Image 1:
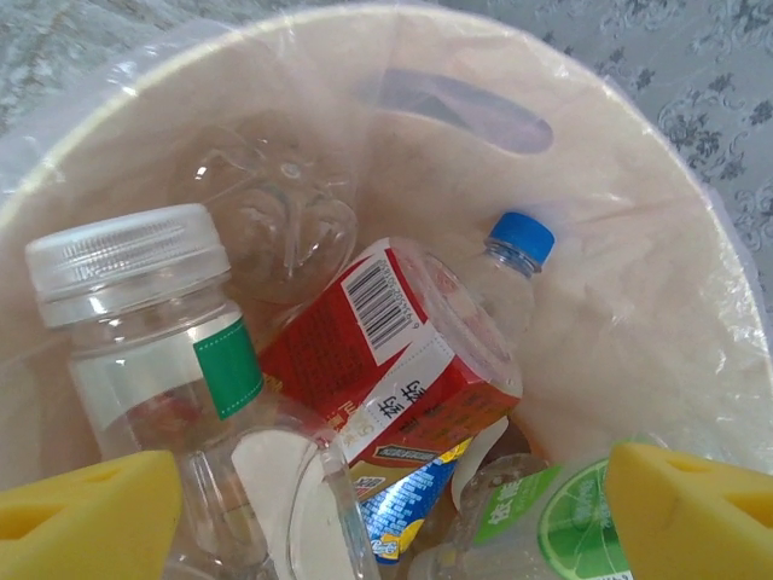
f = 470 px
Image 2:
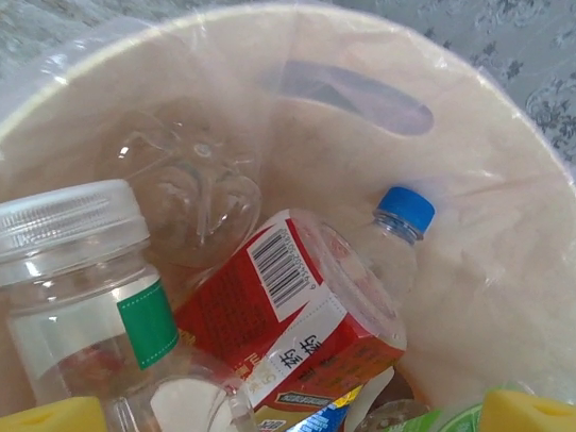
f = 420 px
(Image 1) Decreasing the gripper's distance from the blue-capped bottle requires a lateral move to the right.
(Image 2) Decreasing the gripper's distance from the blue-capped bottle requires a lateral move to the right.
